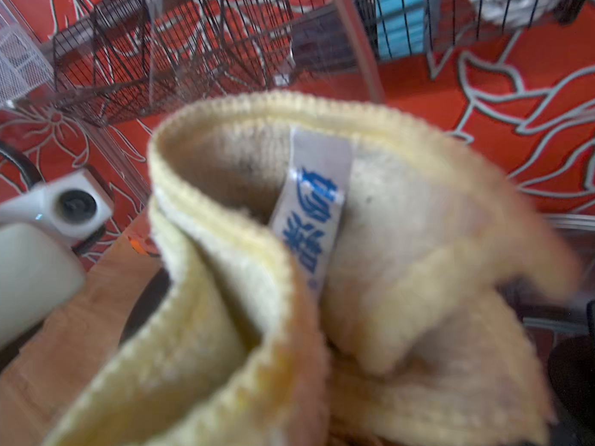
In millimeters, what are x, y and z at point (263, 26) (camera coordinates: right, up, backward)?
(-48, 250, -382)

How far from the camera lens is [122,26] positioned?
0.436 meters

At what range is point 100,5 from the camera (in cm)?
40.8

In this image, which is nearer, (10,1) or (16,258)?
(16,258)

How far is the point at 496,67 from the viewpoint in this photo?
0.337m

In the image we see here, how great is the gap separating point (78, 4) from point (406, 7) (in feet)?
1.882

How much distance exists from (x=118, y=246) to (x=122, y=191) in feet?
0.517

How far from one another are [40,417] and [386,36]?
2.166ft

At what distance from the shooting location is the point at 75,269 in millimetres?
115

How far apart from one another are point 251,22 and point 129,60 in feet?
0.882

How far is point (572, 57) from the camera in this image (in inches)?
12.31

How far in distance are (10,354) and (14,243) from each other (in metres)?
0.046

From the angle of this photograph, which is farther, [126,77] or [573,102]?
[126,77]

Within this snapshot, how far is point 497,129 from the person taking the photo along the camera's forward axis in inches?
14.95

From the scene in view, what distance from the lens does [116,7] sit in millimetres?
402

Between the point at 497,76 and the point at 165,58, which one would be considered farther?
the point at 165,58

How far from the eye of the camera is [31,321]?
0.107m

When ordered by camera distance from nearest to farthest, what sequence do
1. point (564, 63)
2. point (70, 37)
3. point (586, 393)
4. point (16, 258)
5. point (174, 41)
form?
point (16, 258) < point (586, 393) < point (564, 63) < point (174, 41) < point (70, 37)

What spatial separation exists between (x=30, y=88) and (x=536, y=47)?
0.741 metres

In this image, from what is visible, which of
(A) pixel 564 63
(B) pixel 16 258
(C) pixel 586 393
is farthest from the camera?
(A) pixel 564 63

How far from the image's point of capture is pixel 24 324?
0.106m

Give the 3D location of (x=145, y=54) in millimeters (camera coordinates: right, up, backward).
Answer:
(-270, 279, -474)

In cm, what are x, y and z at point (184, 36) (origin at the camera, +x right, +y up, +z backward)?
(-18.0, 27.7, -43.0)
